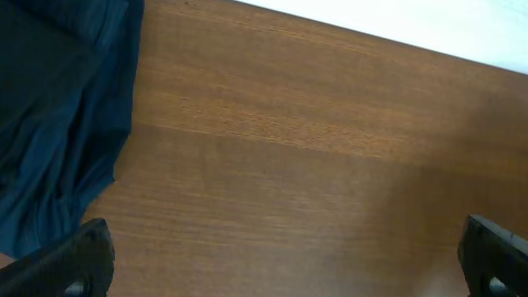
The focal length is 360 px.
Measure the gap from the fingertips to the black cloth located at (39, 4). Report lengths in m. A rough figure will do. 0.31 m.
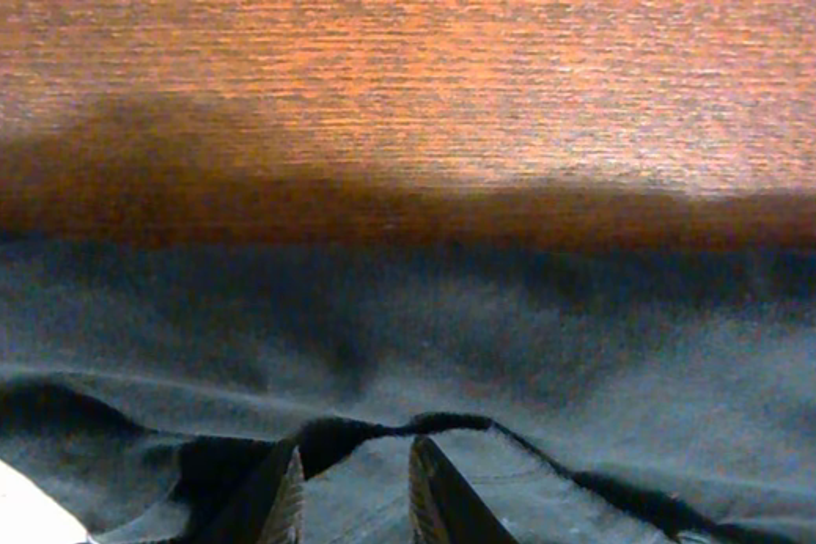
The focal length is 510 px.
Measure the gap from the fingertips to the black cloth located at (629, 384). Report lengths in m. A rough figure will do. 0.07 m.
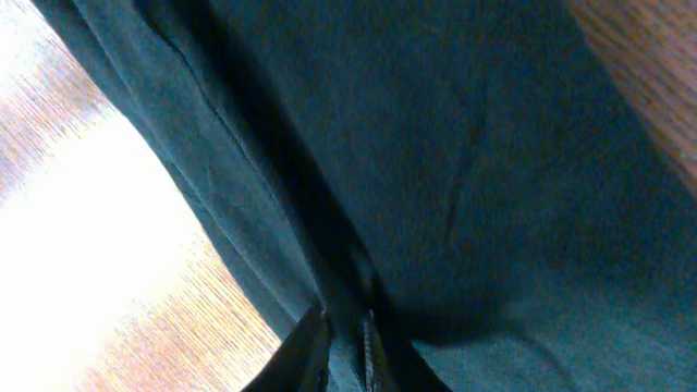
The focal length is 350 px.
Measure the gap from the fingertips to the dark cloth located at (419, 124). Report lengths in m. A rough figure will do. 0.06 m.
